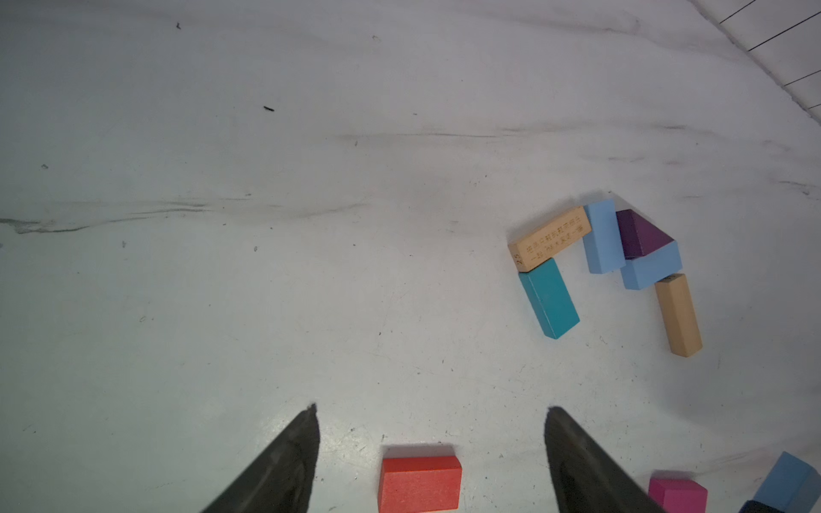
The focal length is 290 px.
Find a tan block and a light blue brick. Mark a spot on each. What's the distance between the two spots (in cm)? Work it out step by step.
Tan block: at (534, 248), depth ≈ 21.8 cm
Light blue brick: at (642, 271), depth ≈ 24.6 cm
Gap across the image ≈ 10.5 cm
Depth gap = 24.6 - 21.8 = 2.8 cm
Distance = sqrt(gap across the image^2 + depth gap^2) = sqrt(10.5^2 + 2.8^2) = 10.9 cm
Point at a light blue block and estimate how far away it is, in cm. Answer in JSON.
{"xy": [603, 241], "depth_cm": 24.3}
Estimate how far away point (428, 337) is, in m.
0.178
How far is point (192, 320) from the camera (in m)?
0.171
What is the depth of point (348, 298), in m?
0.167
